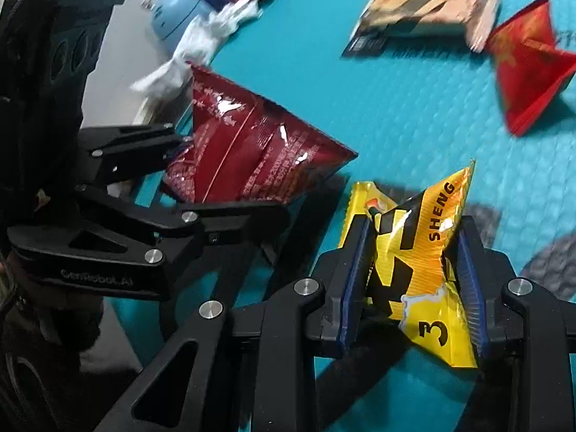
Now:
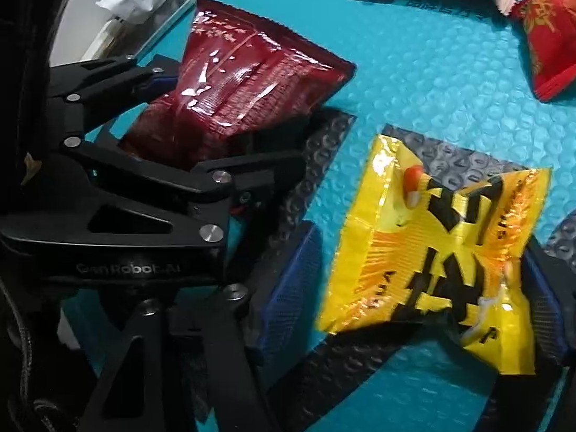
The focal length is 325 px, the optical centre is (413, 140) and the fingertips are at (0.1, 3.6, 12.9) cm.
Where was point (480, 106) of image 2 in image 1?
[454, 153]
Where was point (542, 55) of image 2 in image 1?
[508, 91]
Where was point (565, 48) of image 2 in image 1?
[529, 80]
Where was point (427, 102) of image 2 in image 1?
[407, 156]
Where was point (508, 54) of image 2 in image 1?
[482, 93]
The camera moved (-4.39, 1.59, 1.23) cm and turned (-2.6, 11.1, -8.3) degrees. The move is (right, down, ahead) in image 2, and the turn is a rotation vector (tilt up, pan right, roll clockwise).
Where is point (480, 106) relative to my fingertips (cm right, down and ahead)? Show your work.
In image 1: (454, 153)
Lens distortion: small
Corrected for the turn = (454, 153) rotated by (2.6, -11.1, 8.3) degrees = (390, 139)
Disparity in x = 390 - 480 = -90 px
Pixels from centre = 390 - 413 = -23 px
Depth = (focal length * move right - pixels from centre * move ahead) / disparity = (325 * (-4.39) - (-23) * 1.23) / (-90) = (-1426.75 - (-28.29)) / (-90) = -1398.46 / (-90) = 15.5 cm
Right of the camera = (x - centre x) * depth / focal length = (480 - 413) * 15.5 / 325 = 3.2 cm
Down from the camera = (y - centre y) * depth / focal length = (106 - 140) * 15.5 / 325 = -1.6 cm
From the fingertips = (right, down, depth) - fingertips = (3.2, -1.6, 15.5) - (0.1, 3.6, 12.9) = (3.1, -5.2, 2.6) cm
If I closed now, would that point be between the fingertips? no
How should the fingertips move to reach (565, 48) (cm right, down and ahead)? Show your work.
In image 1: (529, 80)
Lens distortion: too large to triangulate
Depth by eye: about 14.0 cm
Right of the camera: about 7.3 cm
Down from the camera: about -4.4 cm
From the fingertips = (right, down, depth) - fingertips = (7.3, -4.4, 14.0) - (0.1, 3.6, 12.9) = (7.2, -8.0, 1.1) cm
If I closed now, would that point be between the fingertips? no
